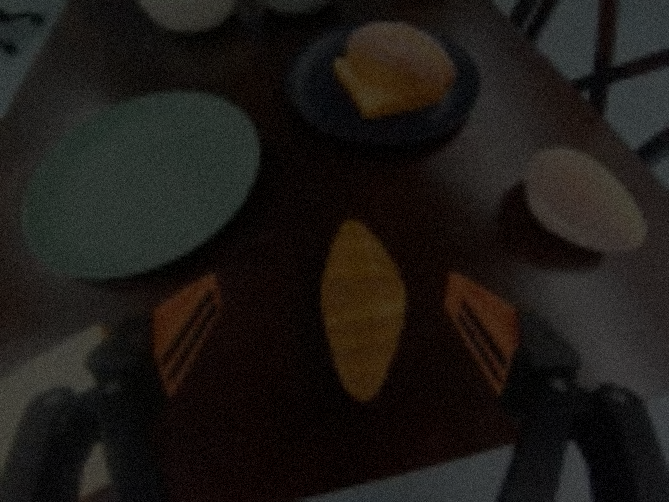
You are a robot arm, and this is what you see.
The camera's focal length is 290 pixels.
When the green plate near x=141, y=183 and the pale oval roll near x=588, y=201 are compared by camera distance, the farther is the green plate.
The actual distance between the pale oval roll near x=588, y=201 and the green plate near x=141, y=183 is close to 43.3 cm.
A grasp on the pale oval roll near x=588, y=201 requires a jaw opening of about 6.8 cm.
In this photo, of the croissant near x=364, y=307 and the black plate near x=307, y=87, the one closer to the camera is the croissant.
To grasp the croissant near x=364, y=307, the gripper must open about 6.2 cm.
